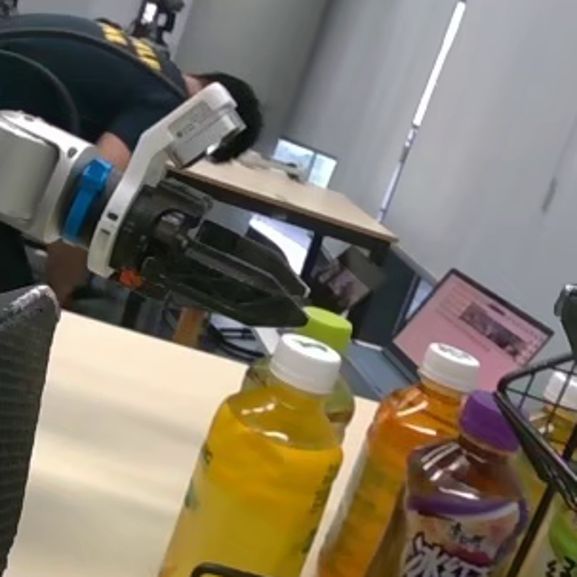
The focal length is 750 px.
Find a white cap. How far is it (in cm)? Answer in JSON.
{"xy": [305, 364], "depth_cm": 32.4}
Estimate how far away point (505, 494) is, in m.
0.334
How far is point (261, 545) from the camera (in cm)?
32.2
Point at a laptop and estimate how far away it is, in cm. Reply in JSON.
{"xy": [457, 313], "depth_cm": 132.2}
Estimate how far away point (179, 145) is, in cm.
38.0
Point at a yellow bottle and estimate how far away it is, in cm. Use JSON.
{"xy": [267, 465], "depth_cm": 31.9}
